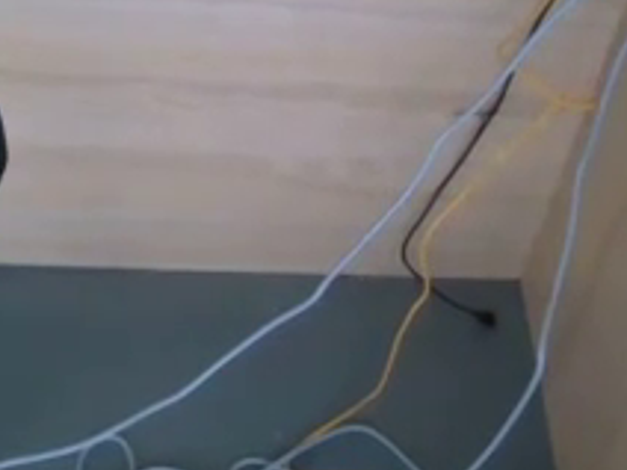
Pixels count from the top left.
The z-distance from the camera to pixel (x=359, y=385) is 1.20 m.
The range from the camera to pixel (x=214, y=211) is 1.21 m.
Pixel (x=527, y=113) sits 1.10 m from the camera.
The direct distance between pixel (x=527, y=113) and pixel (x=202, y=217) works out to 0.40 m.
The vector from pixel (x=193, y=232) to pixel (x=442, y=311) has a length of 0.32 m.
Looking through the camera, pixel (x=119, y=314) is about 1.23 m away.
